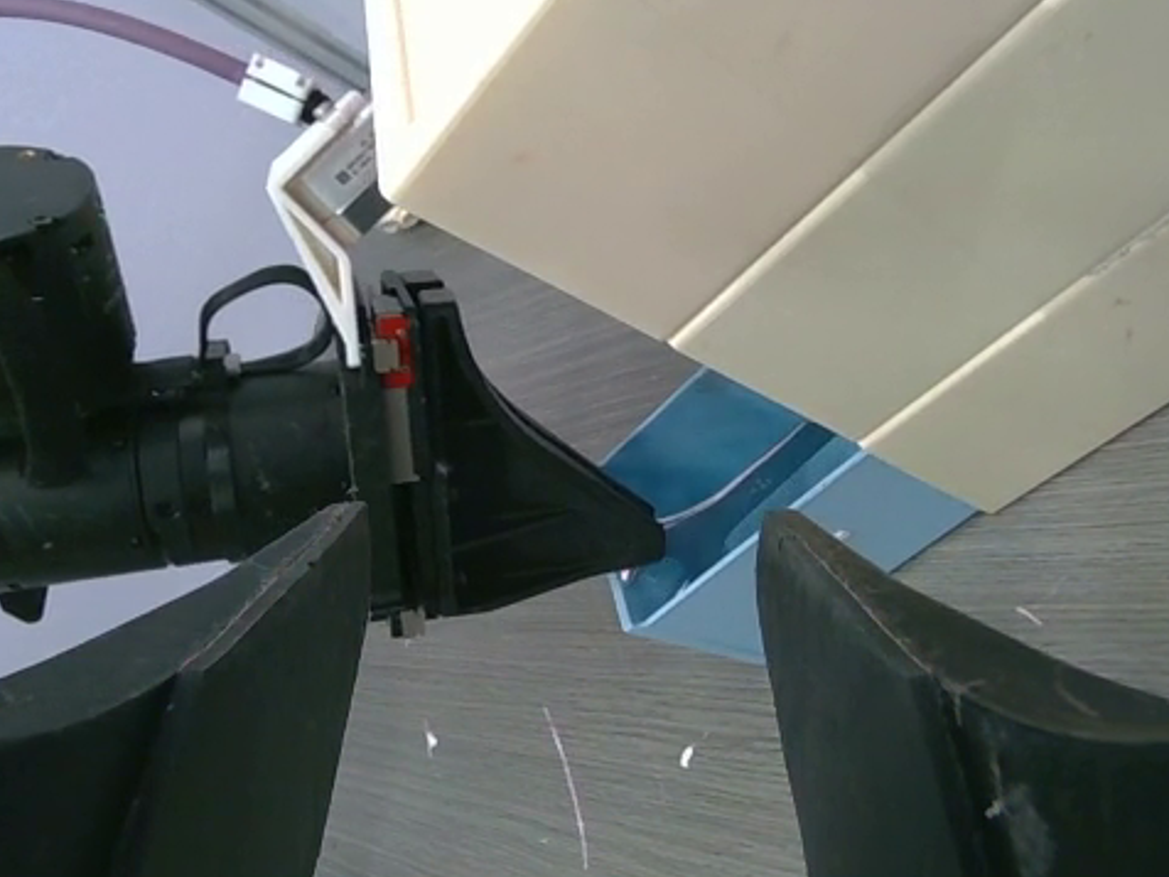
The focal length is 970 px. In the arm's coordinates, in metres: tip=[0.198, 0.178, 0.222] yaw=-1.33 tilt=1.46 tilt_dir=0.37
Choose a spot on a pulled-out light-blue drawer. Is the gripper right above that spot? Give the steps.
Pulled-out light-blue drawer: pixel (715, 440)
Where the gripper would land: (1134, 727)
Gap right in the image ≈ -0.104 m
Gap up in the image ≈ 0.117 m
Image right, in the arm's axes = (cos(yaw), sin(yaw)) = (cos(-1.33), sin(-1.33)) = (0.238, -0.971)
Image up, in the arm's axes = (-sin(yaw), cos(yaw)) = (0.971, 0.238)
Move = gap right * image right + gap up * image up = -0.104 * (0.238, -0.971) + 0.117 * (0.971, 0.238) = (0.089, 0.129) m
New position = tip + move = (0.198, 0.178) + (0.089, 0.129) = (0.287, 0.307) m
Length of the move = sqrt(0.089^2 + 0.129^2) = 0.157 m
Lined up (within 0.02 m)? 0.157 >= 0.02, so no
